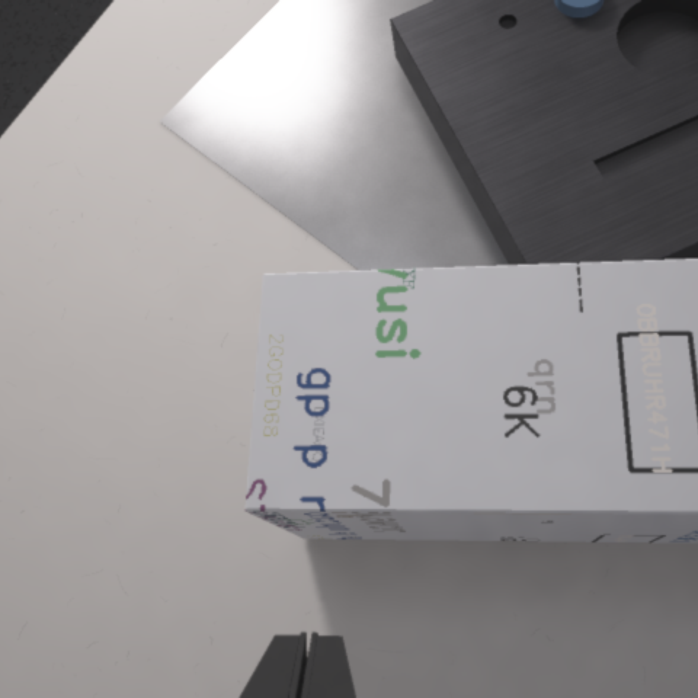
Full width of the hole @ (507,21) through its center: 1 cm
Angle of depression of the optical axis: 69°
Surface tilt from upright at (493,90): 90°
